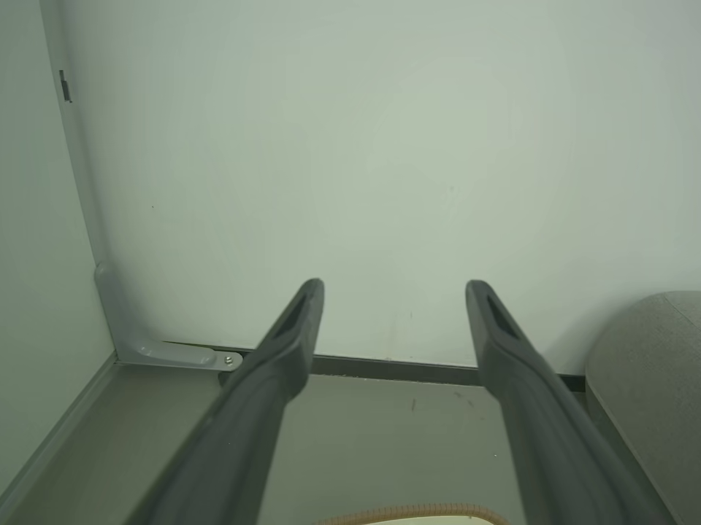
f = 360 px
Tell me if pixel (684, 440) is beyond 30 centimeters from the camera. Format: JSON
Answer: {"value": true}
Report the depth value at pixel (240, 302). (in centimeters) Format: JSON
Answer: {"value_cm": 64.1}
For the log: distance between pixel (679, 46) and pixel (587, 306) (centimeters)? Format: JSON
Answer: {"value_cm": 43.5}
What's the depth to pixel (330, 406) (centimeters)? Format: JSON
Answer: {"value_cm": 64.4}
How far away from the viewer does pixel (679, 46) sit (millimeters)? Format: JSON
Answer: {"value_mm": 400}
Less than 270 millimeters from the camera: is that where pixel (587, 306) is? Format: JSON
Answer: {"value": false}
